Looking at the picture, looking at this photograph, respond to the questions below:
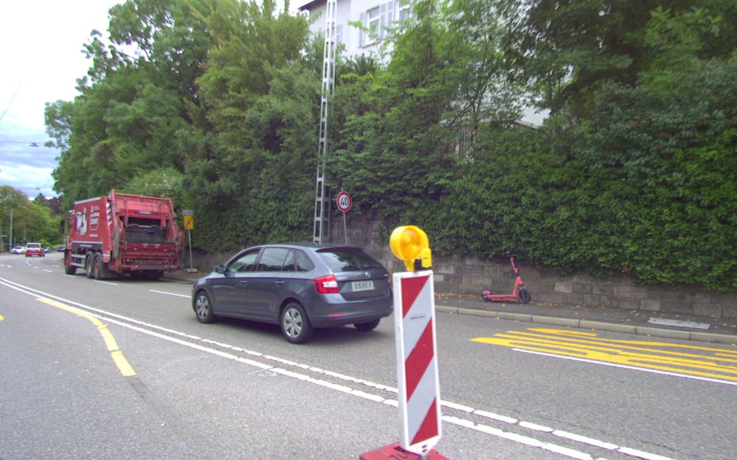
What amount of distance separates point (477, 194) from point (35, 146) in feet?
115

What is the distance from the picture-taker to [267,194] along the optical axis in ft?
57.8

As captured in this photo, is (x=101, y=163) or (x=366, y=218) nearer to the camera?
(x=366, y=218)

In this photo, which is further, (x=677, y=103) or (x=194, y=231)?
(x=194, y=231)

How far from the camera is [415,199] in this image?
43.6 feet

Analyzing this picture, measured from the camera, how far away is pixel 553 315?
9.32 metres

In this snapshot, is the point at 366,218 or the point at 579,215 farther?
the point at 366,218

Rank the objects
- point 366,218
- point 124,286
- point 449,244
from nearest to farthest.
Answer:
point 449,244 < point 366,218 < point 124,286

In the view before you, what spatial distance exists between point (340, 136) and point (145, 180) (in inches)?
573

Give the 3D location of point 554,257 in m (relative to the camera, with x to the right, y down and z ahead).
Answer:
(4.16, 0.61, 10.51)

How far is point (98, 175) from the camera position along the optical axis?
31964mm

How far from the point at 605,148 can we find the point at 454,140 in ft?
12.5

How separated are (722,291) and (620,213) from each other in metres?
2.19

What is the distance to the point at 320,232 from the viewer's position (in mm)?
16238

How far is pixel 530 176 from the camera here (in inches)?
413

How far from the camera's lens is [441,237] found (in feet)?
41.5

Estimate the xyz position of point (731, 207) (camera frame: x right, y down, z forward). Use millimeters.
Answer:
(6302, -380, 8208)

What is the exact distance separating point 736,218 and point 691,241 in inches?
30.2

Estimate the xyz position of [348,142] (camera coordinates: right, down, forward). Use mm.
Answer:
(-659, -2765, 15281)

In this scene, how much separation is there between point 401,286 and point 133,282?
53.7ft

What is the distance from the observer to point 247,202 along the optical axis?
1881 centimetres

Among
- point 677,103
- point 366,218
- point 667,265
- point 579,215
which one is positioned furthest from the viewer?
point 366,218

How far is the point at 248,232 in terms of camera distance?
735 inches
